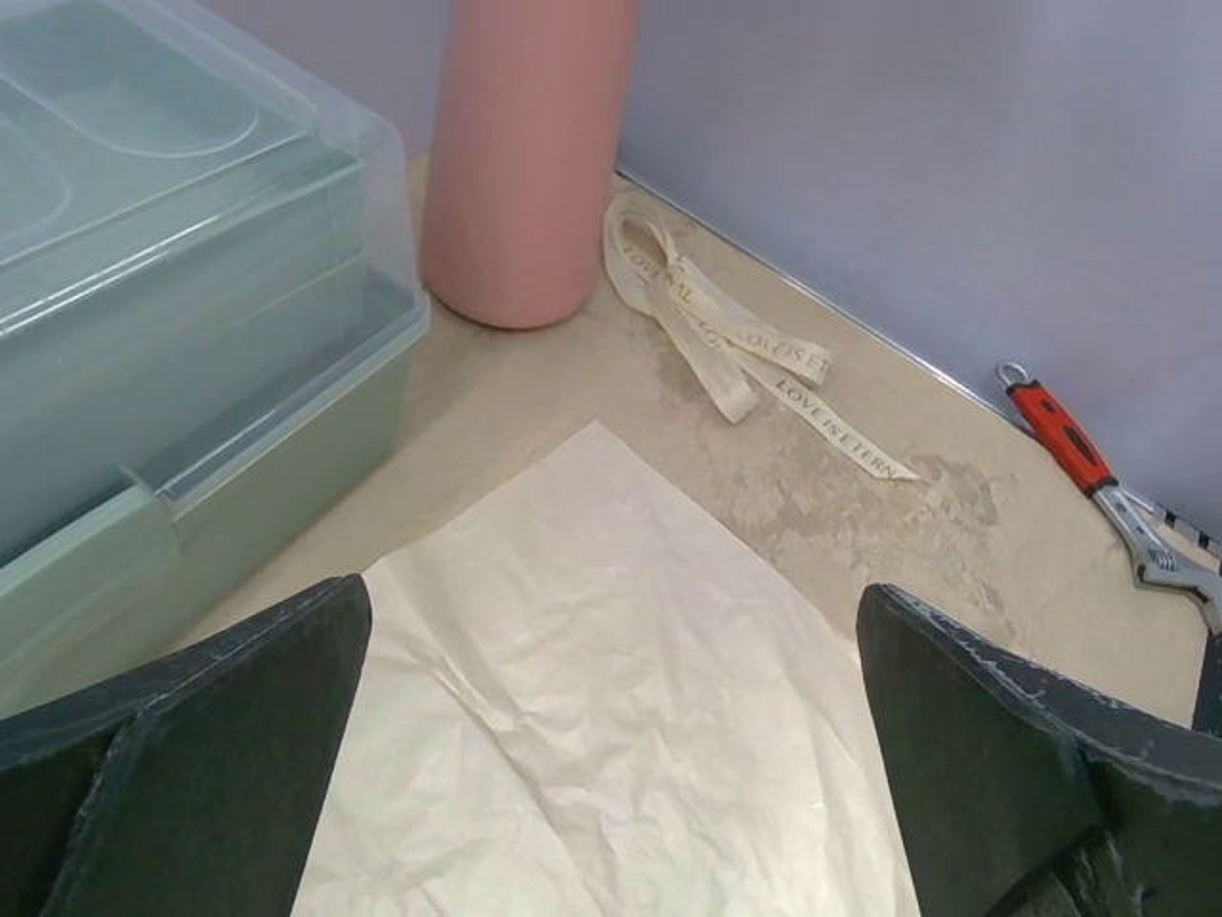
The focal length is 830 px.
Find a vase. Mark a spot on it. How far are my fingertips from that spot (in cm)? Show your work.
Where the fingertips would meet: at (611, 598), depth ≈ 14.8 cm
Vase: at (529, 155), depth ≈ 48.1 cm
Ahead = object depth - fingertip depth = 48.1 - 14.8 = 33.3 cm
Right of the fingertips ≈ -6.4 cm
Down from the fingertips ≈ -20.3 cm
Total distance = √(ahead² + right² + down²) = √(33.3² + (-6.4)² + (-20.3)²) = 39.5 cm
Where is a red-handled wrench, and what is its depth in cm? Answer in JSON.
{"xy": [1100, 480], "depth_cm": 63.1}
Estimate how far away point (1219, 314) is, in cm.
58.9
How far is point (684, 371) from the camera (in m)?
0.60
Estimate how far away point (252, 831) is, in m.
0.10
